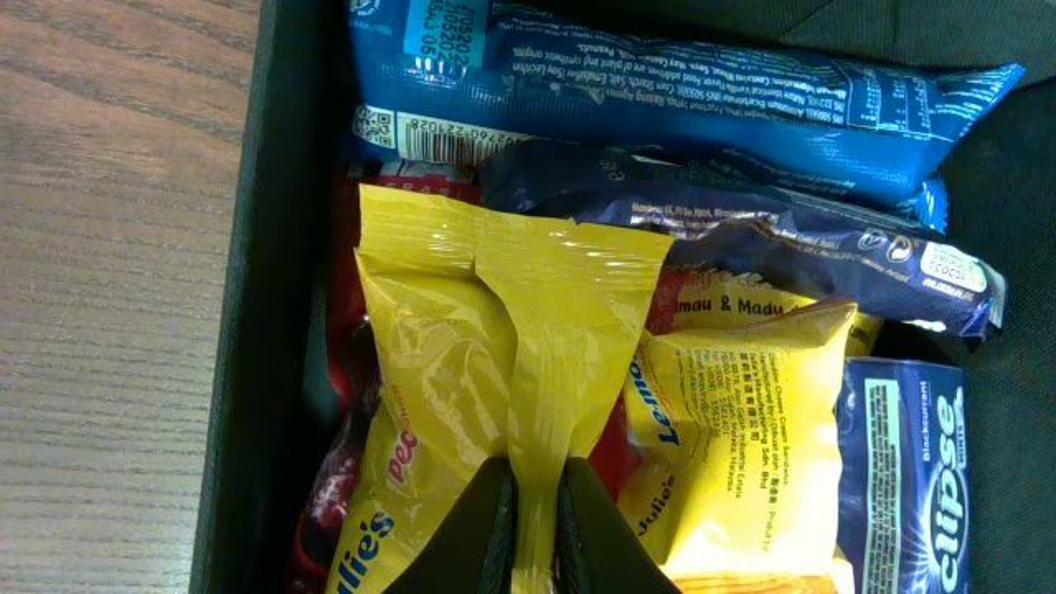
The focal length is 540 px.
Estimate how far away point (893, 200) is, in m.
0.14
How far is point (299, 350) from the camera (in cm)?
13.3
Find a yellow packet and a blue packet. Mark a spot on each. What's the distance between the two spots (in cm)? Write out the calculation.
Yellow packet: pixel (731, 390), depth ≈ 11.0 cm
Blue packet: pixel (485, 75), depth ≈ 11.7 cm
Offset in the image plane ≈ 8.5 cm
Depth offset = 11.7 − 11.0 = 0.7 cm
Total distance = √(offset in the image plane² + depth offset²) = √(8.5² + 0.7²) = 8.5 cm
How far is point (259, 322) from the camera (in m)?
0.09
